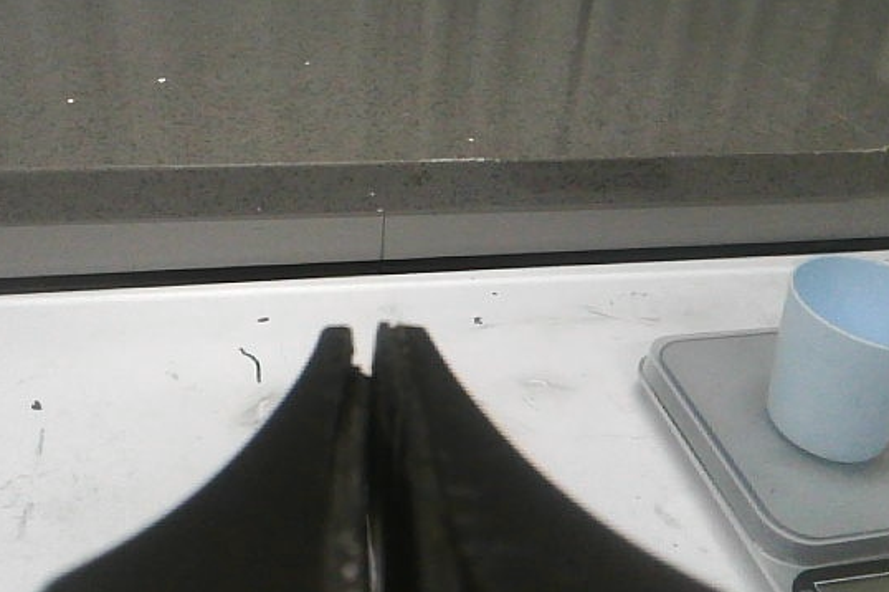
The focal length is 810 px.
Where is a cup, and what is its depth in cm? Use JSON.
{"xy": [836, 384], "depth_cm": 37.8}
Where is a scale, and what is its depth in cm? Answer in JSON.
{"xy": [818, 521], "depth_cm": 37.6}
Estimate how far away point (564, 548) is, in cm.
6.7
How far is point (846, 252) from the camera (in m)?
0.66
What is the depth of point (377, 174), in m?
0.56
